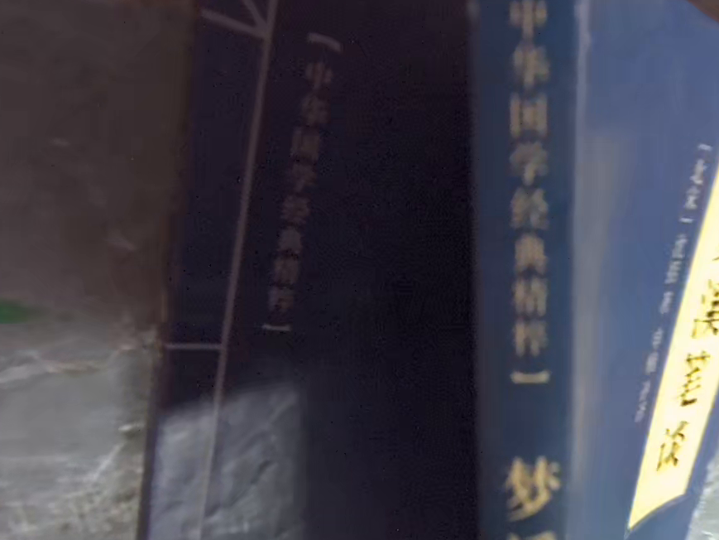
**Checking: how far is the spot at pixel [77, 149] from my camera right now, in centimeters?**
Approximately 11 cm.

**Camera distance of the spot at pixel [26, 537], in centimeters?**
I'd estimate 13 cm.

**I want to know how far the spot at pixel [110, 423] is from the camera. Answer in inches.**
About 5 in.

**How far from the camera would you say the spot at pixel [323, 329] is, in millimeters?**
About 114 mm.

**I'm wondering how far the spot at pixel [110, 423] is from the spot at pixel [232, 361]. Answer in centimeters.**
Somewhere around 3 cm.

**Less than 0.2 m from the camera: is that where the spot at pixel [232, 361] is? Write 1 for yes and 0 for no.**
1

